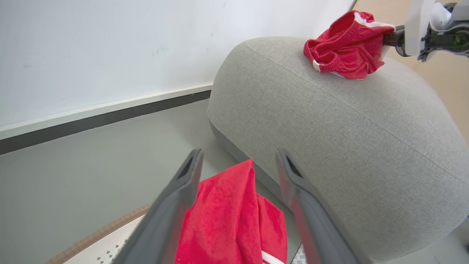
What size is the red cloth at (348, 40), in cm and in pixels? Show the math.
Real size ≈ 12.2 cm
Opposite edges: (335, 21), (372, 72)
Size in pixels = √((372 - 335)² + (72 - 21)²) = 63 px
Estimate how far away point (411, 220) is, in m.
0.273
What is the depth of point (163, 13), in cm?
45.5
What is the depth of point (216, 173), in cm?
51.9
